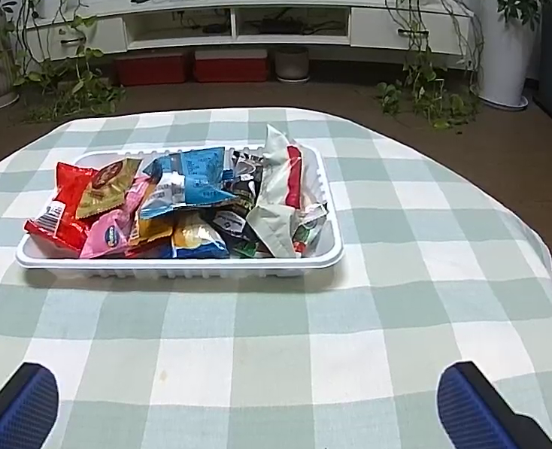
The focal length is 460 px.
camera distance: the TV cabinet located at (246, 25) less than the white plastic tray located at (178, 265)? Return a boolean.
False
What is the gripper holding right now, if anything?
Nothing, it's empty.
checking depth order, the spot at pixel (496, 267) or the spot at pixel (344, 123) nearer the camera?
The spot at pixel (496, 267).
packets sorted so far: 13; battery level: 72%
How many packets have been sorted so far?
13 packets
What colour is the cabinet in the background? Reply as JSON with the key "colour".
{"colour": "white"}
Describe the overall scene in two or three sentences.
A container full of colourful packaged items sits on a table covered with a checked cloth. Behind it is a low cabinet with trailing green plants on either side. Two dark blue gripper fingers show at the bottom corners.
